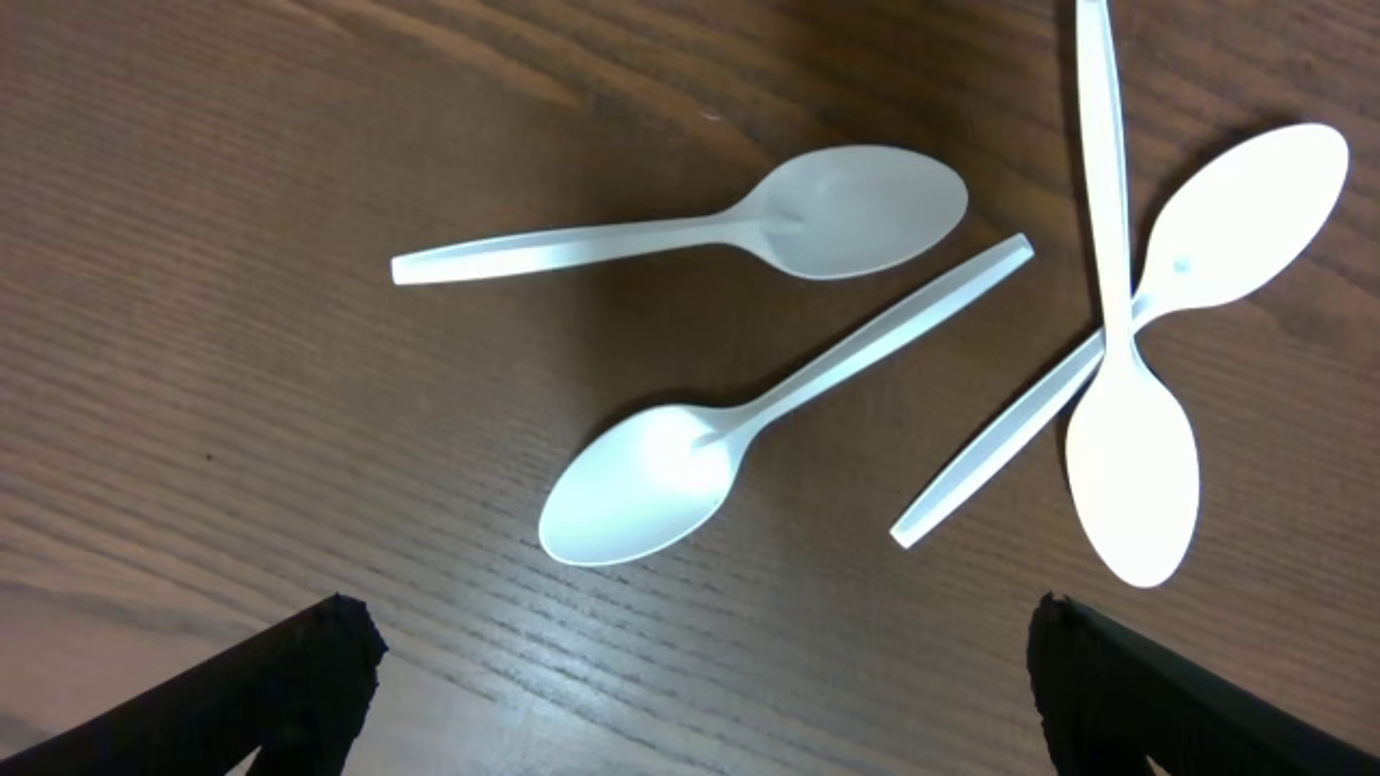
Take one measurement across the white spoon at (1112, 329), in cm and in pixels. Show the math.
True size: about 15.2 cm
Opposite edges: (1078, 83), (1149, 585)
Apparent size = sqrt((1149 - 1078)^2 + (585 - 83)^2) = 507 px
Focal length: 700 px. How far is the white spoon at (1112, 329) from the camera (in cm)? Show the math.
Distance from the camera = focal length * true size / apparent size = 700 * 15.2 / 507 = 21.0 cm
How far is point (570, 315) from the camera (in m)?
0.212
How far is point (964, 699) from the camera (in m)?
0.214
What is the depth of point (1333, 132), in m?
0.198
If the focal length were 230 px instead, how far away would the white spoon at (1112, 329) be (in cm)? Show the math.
Distance from the camera = focal length * true size / apparent size = 230 * 15.2 / 507 = 6.9 cm
